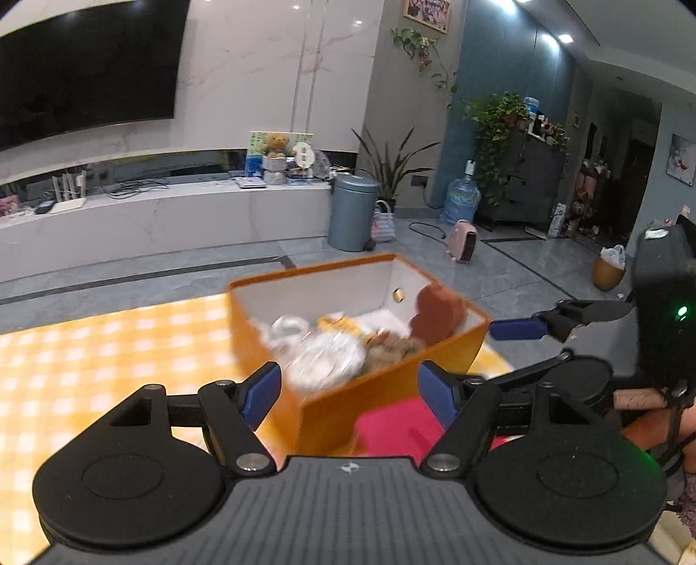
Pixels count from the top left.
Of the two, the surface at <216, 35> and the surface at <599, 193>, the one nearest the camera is the surface at <216, 35>.
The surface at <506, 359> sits 114cm from the camera.
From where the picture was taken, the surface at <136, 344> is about 40cm away.
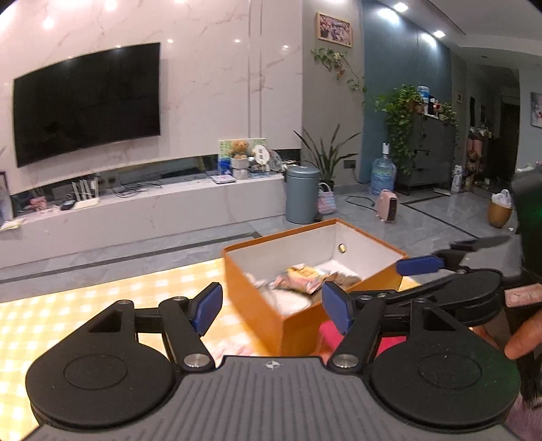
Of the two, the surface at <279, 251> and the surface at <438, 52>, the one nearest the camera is the surface at <279, 251>.
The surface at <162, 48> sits 132cm from the camera.
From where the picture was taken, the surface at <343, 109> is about 213cm away.
